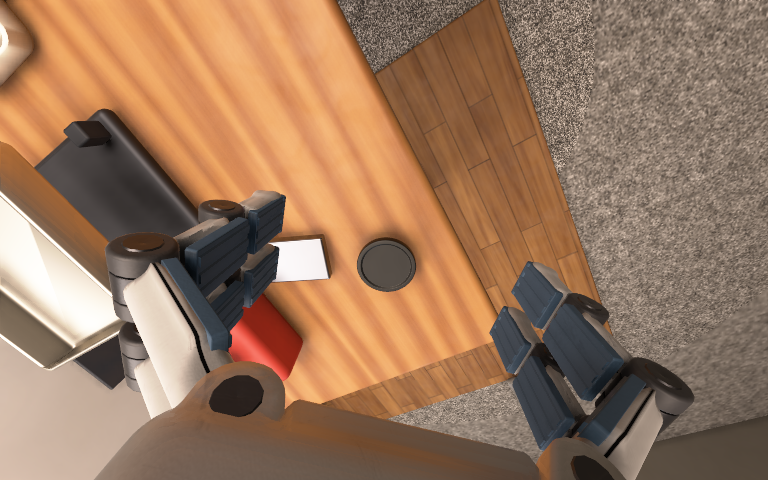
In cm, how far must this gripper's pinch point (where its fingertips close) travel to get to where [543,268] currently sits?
6.9

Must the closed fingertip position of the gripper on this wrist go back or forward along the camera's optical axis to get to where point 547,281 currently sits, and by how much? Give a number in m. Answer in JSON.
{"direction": "back", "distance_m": 0.024}

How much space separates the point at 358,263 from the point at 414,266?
0.070 m

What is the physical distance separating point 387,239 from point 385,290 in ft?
0.235

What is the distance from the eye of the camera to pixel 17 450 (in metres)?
0.695

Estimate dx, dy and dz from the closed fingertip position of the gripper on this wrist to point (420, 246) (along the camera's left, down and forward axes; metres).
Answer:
(-0.040, -0.007, 0.217)

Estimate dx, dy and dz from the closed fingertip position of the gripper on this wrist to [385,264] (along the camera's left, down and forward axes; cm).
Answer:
(0.4, 1.6, 21.0)

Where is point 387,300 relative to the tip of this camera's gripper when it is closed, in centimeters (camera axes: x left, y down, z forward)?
(0.1, 7.0, 25.4)

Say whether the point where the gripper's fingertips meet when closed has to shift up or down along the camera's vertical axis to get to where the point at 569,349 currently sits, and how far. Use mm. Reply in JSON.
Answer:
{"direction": "down", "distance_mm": 24}

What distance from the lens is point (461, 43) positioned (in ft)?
3.149

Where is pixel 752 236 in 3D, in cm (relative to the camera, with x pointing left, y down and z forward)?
(-153.2, -1.5, 119.3)

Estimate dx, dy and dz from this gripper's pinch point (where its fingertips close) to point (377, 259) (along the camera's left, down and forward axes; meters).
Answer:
(0.014, 0.009, 0.208)

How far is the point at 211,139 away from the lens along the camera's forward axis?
0.326 meters

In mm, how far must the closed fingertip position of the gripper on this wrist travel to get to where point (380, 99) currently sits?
223

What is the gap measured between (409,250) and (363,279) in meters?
0.071

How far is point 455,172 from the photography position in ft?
3.719

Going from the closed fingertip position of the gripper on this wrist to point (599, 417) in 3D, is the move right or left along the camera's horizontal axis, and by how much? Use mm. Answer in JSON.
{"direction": "right", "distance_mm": 41}

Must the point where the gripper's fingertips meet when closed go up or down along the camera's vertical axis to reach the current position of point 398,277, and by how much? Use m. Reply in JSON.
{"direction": "down", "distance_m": 0.033}

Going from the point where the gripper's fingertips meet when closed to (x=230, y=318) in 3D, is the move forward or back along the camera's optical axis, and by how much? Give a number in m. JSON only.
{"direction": "back", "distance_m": 0.038}

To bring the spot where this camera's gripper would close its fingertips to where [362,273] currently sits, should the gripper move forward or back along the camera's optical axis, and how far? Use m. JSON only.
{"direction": "forward", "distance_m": 0.216}
